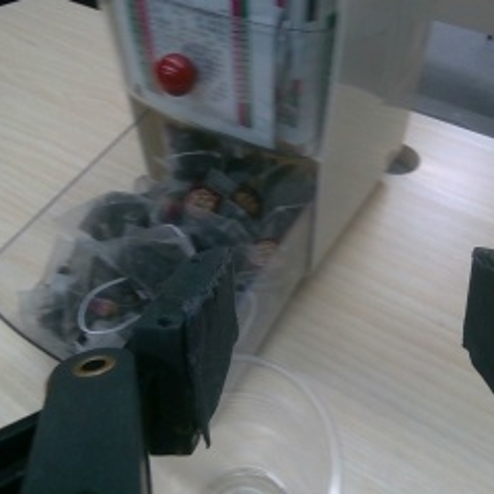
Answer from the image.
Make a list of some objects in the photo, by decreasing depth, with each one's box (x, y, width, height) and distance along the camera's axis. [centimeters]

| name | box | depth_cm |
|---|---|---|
| small plastic bag | [165, 150, 59, 33] | 25.7 |
| small plastic bag | [249, 204, 56, 66] | 25.2 |
| small plastic bag | [62, 191, 92, 50] | 25.0 |
| small plastic bag | [179, 204, 72, 47] | 24.3 |
| small plastic bag | [21, 237, 125, 119] | 22.8 |
| small plastic bag | [105, 224, 91, 74] | 21.5 |

